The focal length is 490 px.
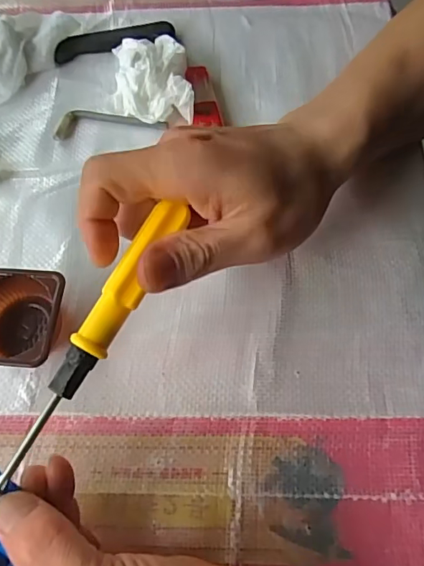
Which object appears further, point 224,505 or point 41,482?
point 224,505

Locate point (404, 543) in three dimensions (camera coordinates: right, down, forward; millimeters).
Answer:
(90, 121, 235)

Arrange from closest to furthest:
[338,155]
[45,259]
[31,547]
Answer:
1. [31,547]
2. [338,155]
3. [45,259]

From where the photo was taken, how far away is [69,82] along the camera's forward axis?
37.3 cm

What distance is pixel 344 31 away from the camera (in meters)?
0.38

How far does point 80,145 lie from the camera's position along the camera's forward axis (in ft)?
1.13

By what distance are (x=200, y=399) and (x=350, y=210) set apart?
0.15 metres

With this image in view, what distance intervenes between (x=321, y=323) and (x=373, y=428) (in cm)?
6.1

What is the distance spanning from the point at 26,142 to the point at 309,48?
0.23m

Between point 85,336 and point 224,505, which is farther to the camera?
point 224,505

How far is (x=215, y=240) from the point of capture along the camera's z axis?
0.689ft

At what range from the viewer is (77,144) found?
0.34m

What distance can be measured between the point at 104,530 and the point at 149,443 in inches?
1.75

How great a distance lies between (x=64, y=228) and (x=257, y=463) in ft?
0.60

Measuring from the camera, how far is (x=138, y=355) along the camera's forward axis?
0.28 m

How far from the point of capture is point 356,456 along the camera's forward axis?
0.25 meters

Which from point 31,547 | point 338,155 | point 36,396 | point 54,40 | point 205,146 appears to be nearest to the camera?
point 31,547

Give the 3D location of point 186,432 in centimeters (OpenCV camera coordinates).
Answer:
(-1.4, 7.8, 26.0)

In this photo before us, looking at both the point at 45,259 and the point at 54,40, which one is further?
the point at 54,40

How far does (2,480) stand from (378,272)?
22.3 cm

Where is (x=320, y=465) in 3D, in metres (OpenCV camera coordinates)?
(0.054, 0.091, 0.250)

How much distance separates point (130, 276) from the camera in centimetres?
21.8

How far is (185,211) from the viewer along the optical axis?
224 millimetres
